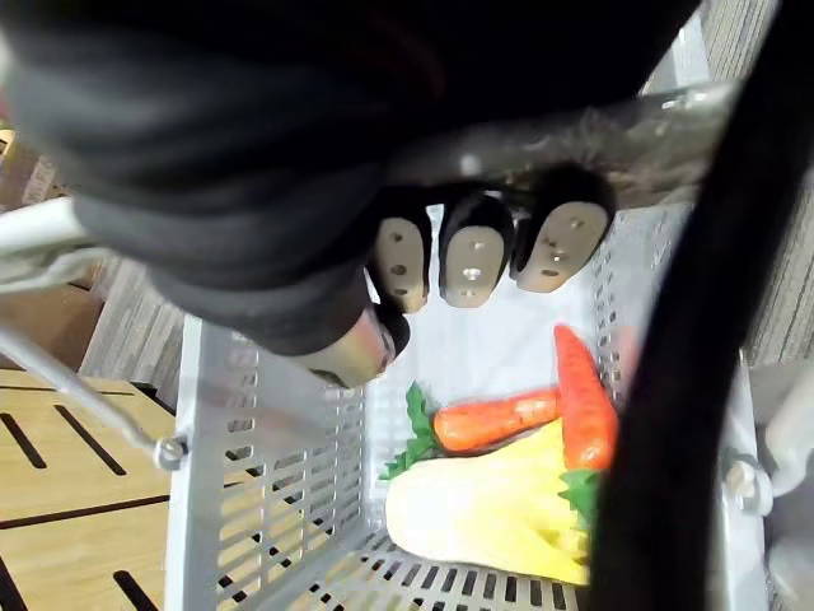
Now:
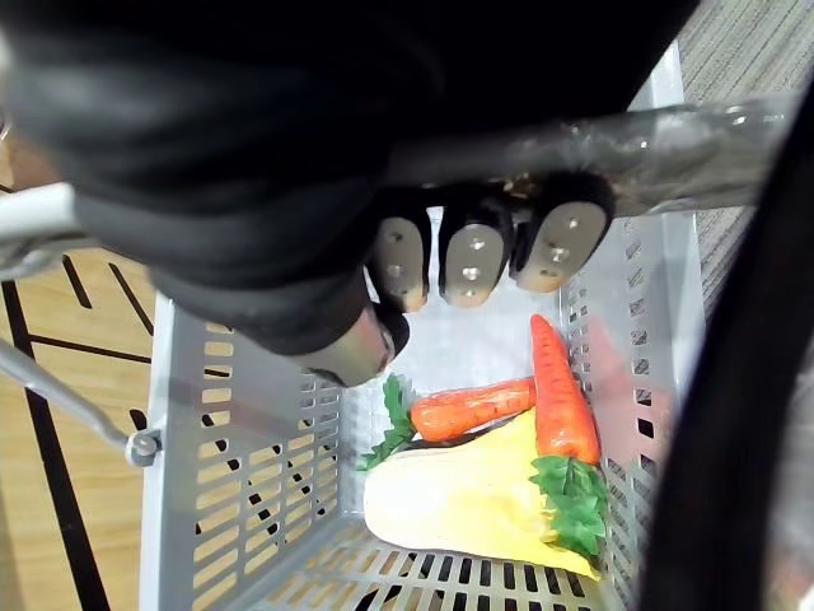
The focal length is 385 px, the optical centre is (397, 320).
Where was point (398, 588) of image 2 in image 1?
out of view
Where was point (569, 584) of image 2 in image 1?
out of view
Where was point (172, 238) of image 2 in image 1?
on the gripper
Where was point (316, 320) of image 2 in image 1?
on the gripper
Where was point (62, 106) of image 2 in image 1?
on the gripper
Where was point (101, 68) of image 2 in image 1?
on the gripper
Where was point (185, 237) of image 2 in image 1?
on the gripper
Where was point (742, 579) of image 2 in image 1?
out of view
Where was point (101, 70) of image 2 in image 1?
on the gripper
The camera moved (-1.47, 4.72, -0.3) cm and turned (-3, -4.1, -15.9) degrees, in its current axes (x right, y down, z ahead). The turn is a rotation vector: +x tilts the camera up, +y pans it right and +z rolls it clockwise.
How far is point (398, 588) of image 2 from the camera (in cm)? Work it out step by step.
Match in image 1: out of view, so can't triangulate
Depth by eye ≈ 24.4 cm
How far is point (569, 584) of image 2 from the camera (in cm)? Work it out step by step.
Match in image 1: out of view, so can't triangulate
Depth by eye ≈ 21.8 cm
